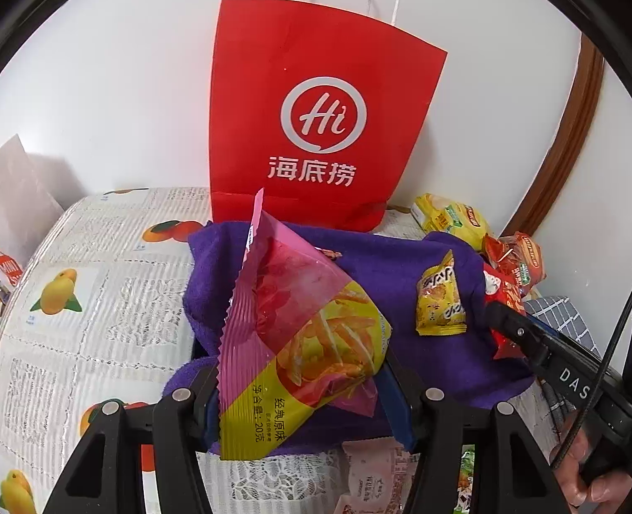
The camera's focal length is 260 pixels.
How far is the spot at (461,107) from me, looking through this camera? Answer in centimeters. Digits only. 33.1
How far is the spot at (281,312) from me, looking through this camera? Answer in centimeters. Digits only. 9.0
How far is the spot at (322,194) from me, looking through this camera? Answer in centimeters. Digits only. 29.3
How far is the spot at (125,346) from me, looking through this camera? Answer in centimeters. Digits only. 16.3
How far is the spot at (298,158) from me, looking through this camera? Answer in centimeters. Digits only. 25.6
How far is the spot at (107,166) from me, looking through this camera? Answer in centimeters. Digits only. 29.9
